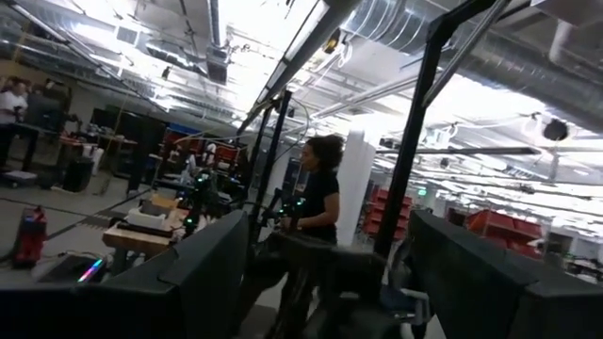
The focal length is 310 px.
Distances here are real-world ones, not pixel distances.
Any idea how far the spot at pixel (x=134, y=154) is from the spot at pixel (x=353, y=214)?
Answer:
4.2 metres
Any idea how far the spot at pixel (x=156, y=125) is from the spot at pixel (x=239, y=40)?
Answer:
2.7 metres
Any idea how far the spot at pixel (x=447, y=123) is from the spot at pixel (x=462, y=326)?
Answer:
5.9 metres
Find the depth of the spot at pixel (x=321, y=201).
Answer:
2.0 metres
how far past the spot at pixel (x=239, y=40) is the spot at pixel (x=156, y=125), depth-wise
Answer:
1.8 metres
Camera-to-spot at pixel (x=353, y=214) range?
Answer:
5.7 metres
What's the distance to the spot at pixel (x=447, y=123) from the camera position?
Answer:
5.3 metres
